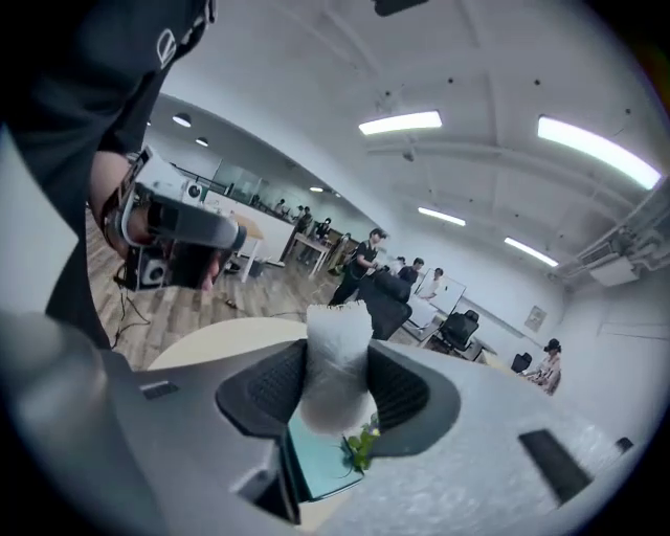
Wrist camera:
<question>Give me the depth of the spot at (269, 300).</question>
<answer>approximately 222.2 cm</answer>
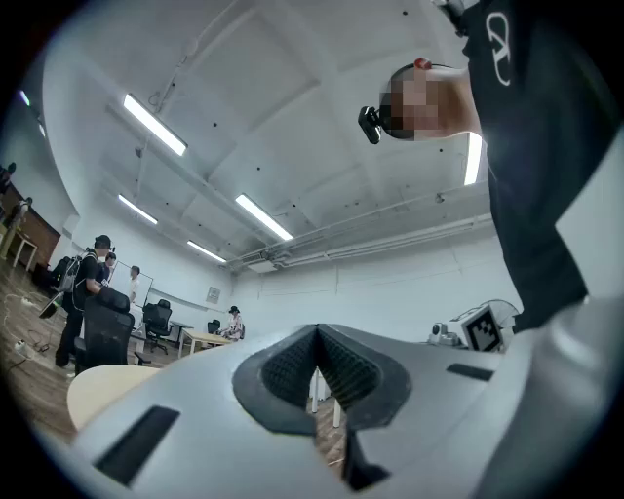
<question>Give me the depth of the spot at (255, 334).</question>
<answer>approximately 380.6 cm</answer>
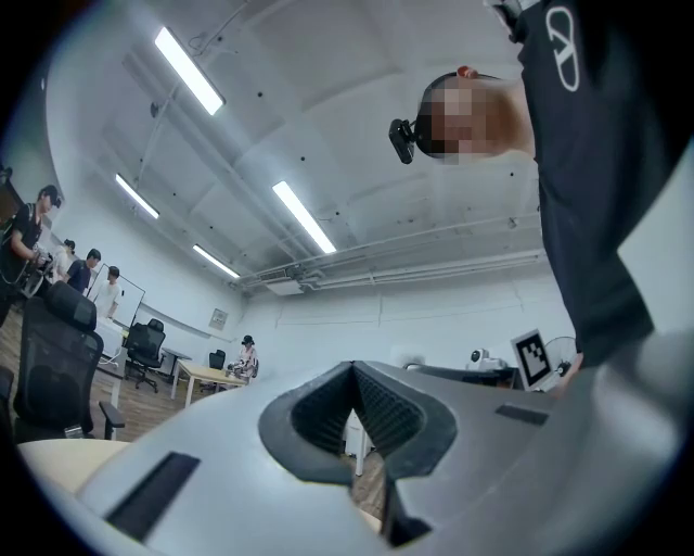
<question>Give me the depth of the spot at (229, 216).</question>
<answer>approximately 287.5 cm</answer>
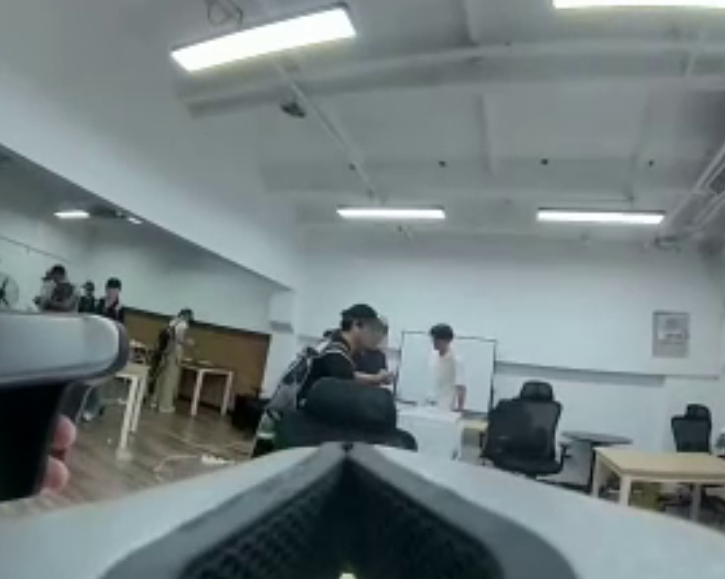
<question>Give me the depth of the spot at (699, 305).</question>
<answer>approximately 423.7 cm</answer>
